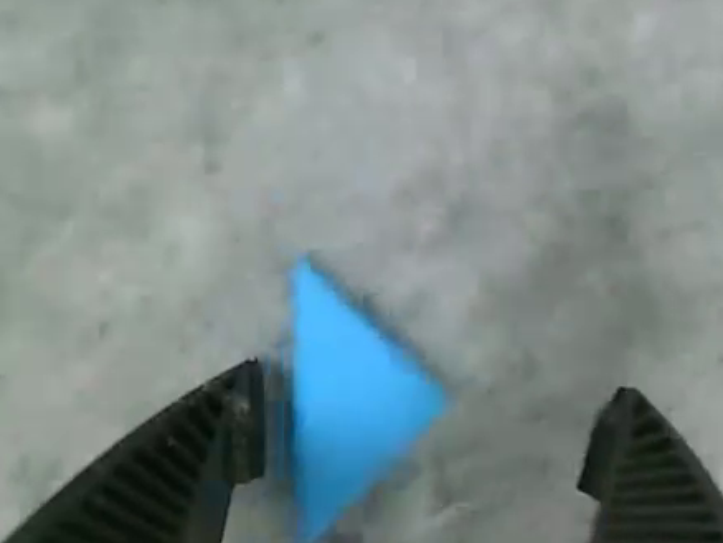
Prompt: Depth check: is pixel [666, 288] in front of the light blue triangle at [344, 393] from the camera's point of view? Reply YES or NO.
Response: NO

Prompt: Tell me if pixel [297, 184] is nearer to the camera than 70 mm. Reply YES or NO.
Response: NO

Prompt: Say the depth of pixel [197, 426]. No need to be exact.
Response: 11 cm

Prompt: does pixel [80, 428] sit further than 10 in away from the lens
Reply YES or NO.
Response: NO

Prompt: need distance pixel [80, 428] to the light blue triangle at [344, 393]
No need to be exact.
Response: 4 cm

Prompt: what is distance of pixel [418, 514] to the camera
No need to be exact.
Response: 14 cm

